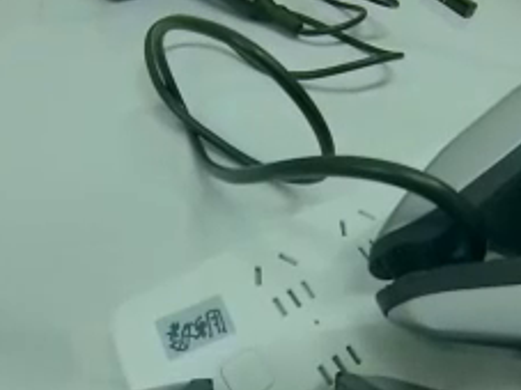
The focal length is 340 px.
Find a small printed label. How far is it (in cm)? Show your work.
Pixel: (193, 333)
Opposite edges: (162, 340), (228, 314)
Apparent span = √((228 − 162)² + (340 − 314)²) = 71 px
True span ≈ 2.6 cm
Distance from the camera = focal length × true span / apparent span = 340 × 2.6 / 71 = 12.5 cm
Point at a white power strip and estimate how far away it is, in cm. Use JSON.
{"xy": [239, 324], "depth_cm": 12.1}
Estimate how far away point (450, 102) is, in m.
0.26
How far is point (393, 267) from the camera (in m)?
0.11
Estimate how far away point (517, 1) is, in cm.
46.7
